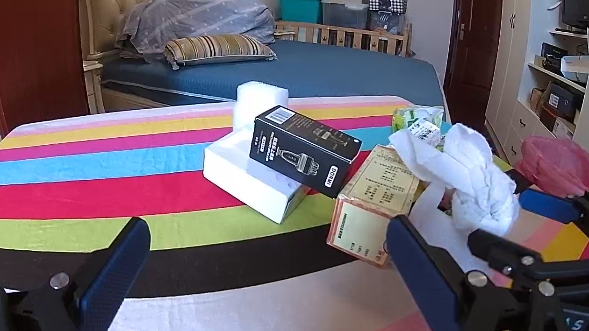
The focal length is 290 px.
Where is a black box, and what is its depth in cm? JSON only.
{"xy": [299, 146], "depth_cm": 22.1}
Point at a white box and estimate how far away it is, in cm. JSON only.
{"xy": [270, 193], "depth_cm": 22.9}
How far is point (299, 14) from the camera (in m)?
3.454
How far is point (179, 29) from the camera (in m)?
1.644
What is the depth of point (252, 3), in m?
2.132
